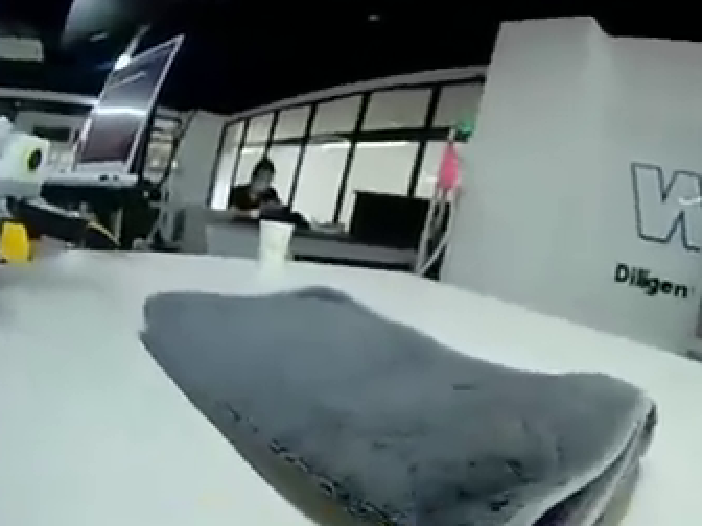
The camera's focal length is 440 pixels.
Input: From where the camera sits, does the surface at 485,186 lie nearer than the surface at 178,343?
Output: Nope
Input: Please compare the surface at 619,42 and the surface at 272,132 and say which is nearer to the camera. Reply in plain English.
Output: The nearer to the camera, of the surface at 619,42 and the surface at 272,132, is the surface at 619,42.
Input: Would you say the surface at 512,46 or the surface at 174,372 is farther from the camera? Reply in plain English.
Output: Of the pair the surface at 512,46 and the surface at 174,372, the one farther out is the surface at 512,46.
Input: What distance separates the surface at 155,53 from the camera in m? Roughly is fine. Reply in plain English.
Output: The camera depth at the surface at 155,53 is 0.7 metres.
